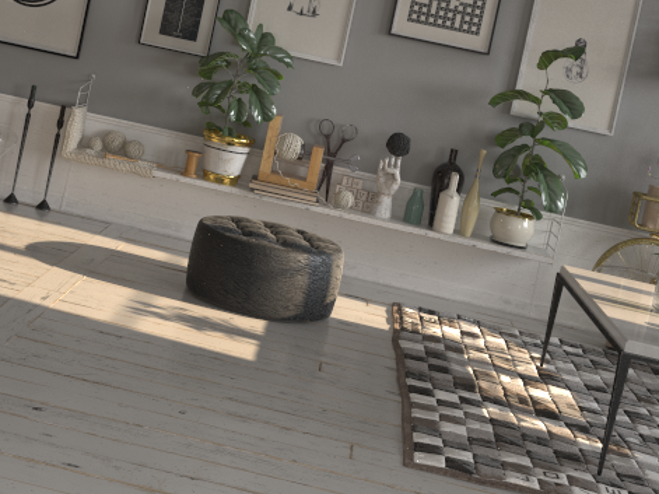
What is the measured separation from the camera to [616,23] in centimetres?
692

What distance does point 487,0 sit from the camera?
22.7 feet

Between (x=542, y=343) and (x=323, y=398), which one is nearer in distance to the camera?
(x=323, y=398)

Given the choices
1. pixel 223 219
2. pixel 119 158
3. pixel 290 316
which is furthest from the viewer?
pixel 119 158

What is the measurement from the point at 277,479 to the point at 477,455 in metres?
0.88

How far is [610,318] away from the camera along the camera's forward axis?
15.8ft

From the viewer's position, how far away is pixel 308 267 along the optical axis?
225 inches

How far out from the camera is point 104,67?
7.07 metres

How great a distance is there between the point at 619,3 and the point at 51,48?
3241 mm

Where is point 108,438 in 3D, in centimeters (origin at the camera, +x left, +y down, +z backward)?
(67, 58, -386)

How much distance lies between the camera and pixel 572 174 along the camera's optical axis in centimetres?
709

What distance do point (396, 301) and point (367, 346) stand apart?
1125mm

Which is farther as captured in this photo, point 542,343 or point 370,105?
point 370,105

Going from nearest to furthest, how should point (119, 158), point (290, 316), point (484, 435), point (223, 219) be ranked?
point (484, 435) → point (290, 316) → point (223, 219) → point (119, 158)

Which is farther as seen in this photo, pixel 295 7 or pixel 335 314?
pixel 295 7

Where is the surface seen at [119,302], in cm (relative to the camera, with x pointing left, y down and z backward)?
(92, 24, -545)

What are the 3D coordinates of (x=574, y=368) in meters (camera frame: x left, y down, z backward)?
(-1.15, 0.56, -6.09)

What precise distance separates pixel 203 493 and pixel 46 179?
3936 mm

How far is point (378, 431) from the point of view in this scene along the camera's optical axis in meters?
4.54

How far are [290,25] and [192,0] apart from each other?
1.91ft

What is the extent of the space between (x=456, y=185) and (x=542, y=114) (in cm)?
63

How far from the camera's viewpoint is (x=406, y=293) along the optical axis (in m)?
7.08

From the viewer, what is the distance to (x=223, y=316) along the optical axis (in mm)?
5623
